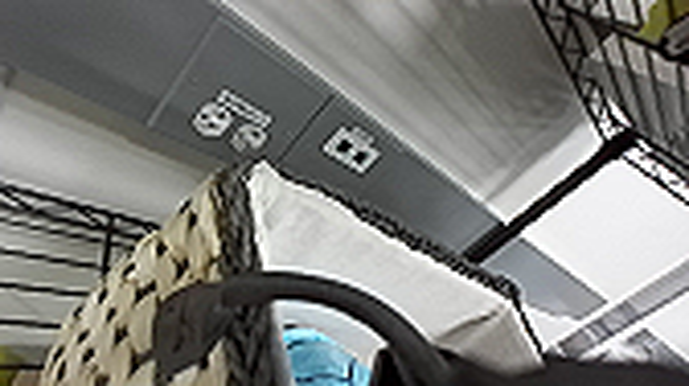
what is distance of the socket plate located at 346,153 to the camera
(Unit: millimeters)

418 millimeters.

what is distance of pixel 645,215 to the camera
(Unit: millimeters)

884 millimeters.

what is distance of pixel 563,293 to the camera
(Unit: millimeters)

1035 millimeters.

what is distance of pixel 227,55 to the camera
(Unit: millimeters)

305 millimeters.

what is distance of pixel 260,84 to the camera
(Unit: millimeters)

331 millimeters.

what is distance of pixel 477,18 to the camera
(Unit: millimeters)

413 millimeters.

